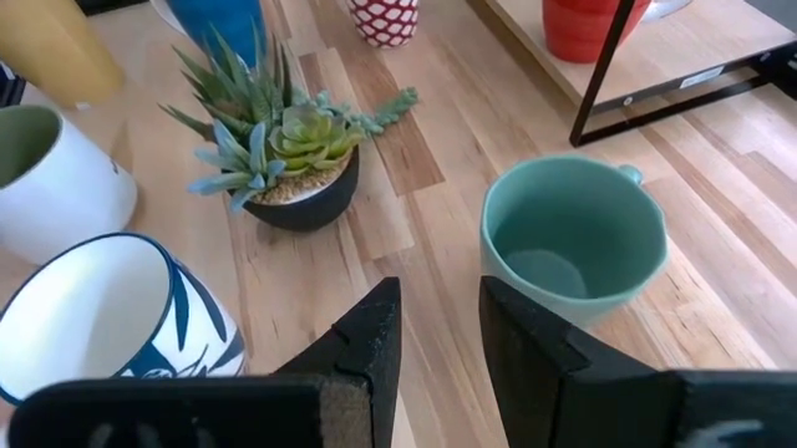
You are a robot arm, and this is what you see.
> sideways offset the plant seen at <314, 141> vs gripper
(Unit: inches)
left: 2.9 inches
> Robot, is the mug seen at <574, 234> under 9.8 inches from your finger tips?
yep
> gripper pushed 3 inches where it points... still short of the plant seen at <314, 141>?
yep
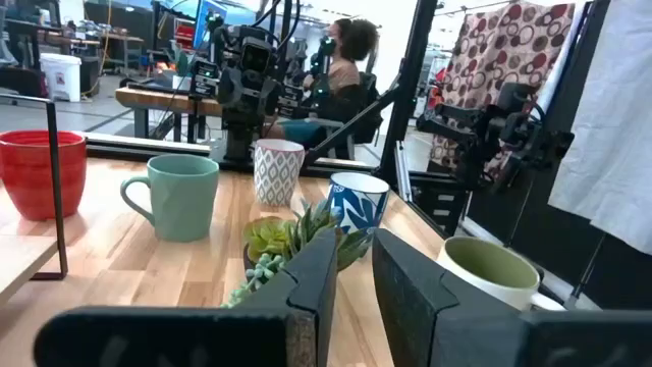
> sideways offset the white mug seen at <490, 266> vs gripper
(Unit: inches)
right: 6.9 inches
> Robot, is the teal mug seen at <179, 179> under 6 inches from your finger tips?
nope
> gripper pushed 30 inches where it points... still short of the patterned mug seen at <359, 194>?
nope
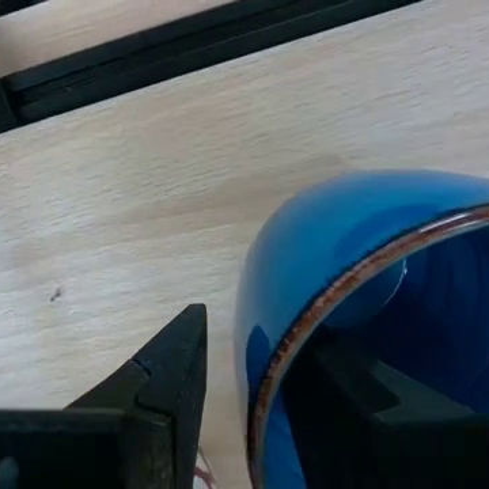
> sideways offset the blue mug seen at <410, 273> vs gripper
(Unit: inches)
right: 2.6 inches
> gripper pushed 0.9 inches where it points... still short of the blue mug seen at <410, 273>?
yep
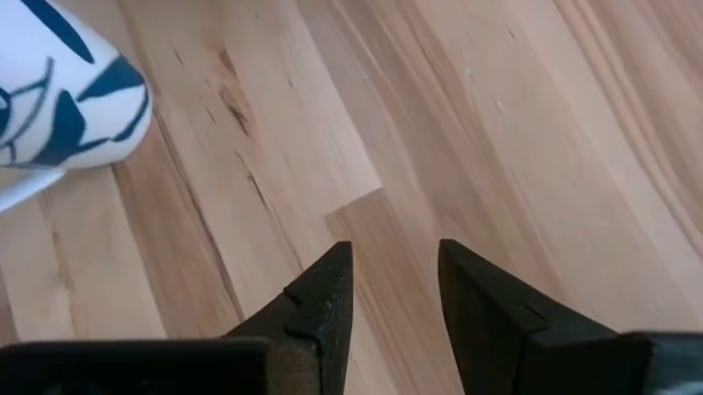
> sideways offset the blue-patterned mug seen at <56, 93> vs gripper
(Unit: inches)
left: 5.2 inches
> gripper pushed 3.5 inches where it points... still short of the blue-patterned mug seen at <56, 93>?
nope
